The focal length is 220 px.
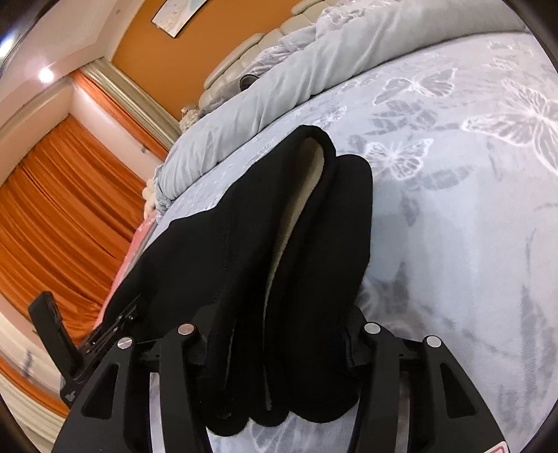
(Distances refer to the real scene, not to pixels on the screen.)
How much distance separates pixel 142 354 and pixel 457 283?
0.472 ft

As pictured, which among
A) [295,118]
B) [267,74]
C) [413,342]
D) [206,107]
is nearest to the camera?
[413,342]

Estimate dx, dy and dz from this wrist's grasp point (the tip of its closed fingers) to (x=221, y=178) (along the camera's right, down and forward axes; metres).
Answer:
(-0.161, -0.189, 0.430)

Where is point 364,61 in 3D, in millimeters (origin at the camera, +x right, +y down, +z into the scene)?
(198, -409, 360)

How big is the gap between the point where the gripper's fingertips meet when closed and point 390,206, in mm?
94

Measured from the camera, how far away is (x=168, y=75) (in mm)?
1479

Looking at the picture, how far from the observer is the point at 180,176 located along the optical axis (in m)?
0.891

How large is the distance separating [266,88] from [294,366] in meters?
0.669

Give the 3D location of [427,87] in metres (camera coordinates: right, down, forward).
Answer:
(0.192, -0.191, 0.183)

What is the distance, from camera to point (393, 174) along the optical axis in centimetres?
15.0

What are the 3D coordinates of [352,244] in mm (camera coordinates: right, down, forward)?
(40, 5, 118)

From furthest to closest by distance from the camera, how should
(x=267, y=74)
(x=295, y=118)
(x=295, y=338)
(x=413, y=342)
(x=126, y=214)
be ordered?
(x=126, y=214), (x=267, y=74), (x=295, y=118), (x=295, y=338), (x=413, y=342)

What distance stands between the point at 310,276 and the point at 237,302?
1.54 inches

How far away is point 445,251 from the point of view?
9.1 centimetres

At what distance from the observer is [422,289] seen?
0.090m

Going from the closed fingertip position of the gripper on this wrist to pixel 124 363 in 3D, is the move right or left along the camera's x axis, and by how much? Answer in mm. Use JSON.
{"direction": "left", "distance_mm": 55}

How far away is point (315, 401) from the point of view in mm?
79

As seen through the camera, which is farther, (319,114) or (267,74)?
(267,74)

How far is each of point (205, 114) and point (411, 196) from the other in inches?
47.00

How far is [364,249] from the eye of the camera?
0.117m

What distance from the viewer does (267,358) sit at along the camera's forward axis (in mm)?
94

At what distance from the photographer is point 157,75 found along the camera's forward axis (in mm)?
1476

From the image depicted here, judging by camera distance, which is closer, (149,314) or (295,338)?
(295,338)

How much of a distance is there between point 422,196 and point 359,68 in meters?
0.462

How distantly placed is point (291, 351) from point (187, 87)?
7.452 ft

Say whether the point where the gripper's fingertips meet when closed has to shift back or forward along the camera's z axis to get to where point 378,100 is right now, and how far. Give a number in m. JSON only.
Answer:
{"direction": "forward", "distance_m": 0.115}

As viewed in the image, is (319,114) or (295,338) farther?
(319,114)
